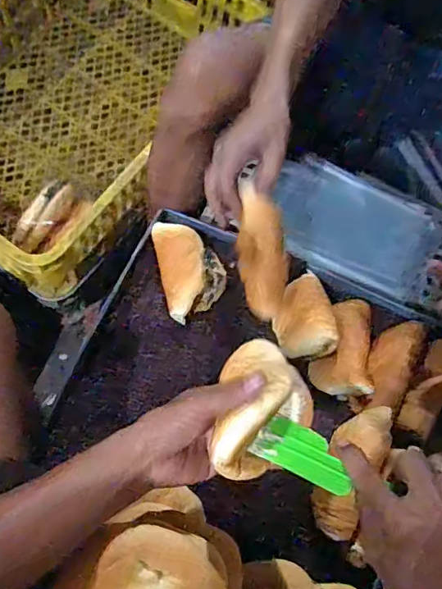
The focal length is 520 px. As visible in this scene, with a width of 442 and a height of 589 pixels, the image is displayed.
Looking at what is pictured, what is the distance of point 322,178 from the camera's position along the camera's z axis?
0.832m

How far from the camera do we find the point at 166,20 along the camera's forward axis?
110.6 centimetres

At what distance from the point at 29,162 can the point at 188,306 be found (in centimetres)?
48.0

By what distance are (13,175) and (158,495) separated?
0.654 m

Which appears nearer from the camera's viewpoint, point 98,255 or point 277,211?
point 277,211

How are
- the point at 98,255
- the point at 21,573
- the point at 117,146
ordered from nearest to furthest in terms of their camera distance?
the point at 21,573 → the point at 98,255 → the point at 117,146

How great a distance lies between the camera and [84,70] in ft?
3.468

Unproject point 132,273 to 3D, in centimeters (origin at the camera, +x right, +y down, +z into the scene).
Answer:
(-12.6, -2.7, 73.9)

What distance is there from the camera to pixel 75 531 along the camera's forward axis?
0.406 metres

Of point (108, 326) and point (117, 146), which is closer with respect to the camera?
point (108, 326)

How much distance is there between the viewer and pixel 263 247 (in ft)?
2.048

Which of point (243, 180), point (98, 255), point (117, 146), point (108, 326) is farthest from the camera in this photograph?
point (117, 146)

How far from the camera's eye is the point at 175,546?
1.369 ft

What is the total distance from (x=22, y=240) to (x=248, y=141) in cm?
40.6

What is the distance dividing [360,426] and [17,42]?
3.015ft

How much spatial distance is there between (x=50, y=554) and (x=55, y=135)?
802mm

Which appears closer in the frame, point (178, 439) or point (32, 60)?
point (178, 439)

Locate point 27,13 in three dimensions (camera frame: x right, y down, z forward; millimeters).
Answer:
(-363, -514, 1014)

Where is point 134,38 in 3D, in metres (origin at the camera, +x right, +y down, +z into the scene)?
(-0.174, -0.495, 1.089)

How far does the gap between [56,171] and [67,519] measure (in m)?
0.711

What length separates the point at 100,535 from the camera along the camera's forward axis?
414mm

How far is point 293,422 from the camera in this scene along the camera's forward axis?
444mm

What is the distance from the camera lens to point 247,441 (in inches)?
16.23
